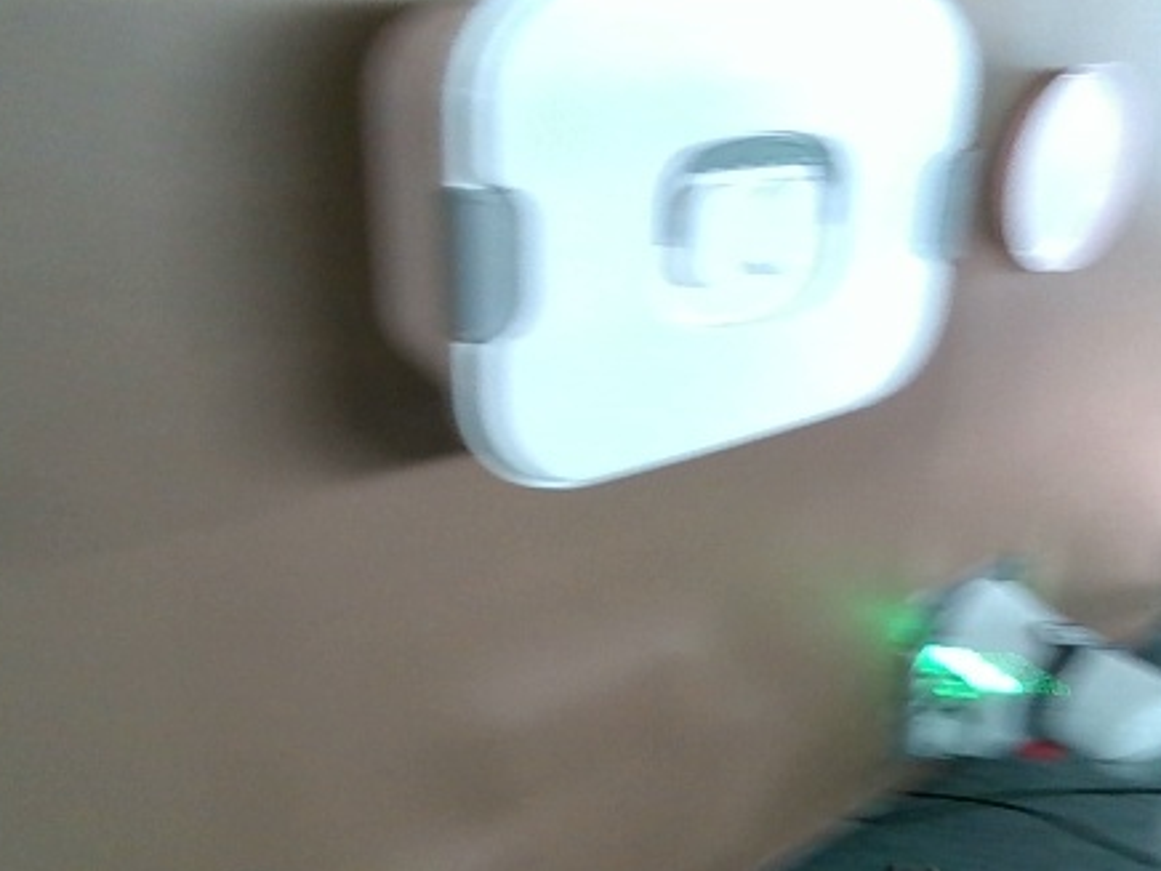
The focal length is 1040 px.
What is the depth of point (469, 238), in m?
0.44
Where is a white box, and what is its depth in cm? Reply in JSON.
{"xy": [696, 227], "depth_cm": 51.0}
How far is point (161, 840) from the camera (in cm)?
62.1
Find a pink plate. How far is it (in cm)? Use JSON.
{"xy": [1063, 171], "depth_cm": 96.4}
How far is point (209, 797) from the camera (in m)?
0.63
